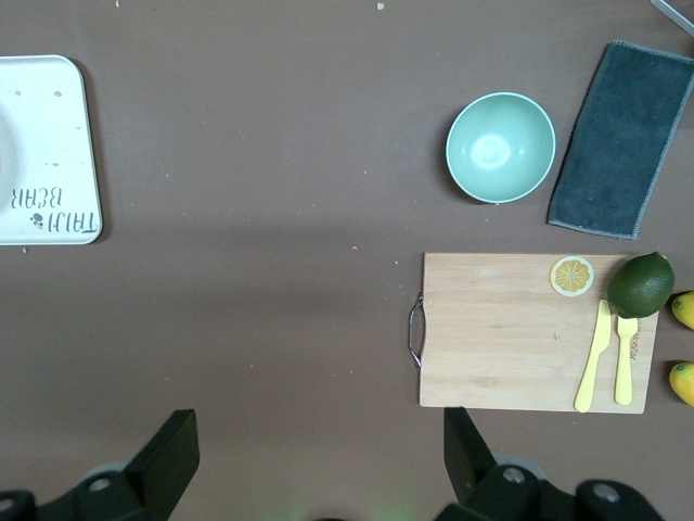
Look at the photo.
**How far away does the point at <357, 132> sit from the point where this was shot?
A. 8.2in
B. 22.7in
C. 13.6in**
B. 22.7in

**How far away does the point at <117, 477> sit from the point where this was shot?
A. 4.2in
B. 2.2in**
A. 4.2in

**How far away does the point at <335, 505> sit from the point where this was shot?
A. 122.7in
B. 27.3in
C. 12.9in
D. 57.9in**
B. 27.3in

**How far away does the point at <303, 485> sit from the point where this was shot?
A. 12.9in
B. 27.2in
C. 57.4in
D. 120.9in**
B. 27.2in

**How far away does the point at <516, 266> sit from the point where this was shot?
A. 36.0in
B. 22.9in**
B. 22.9in

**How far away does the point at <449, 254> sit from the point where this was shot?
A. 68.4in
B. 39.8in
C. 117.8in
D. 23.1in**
D. 23.1in

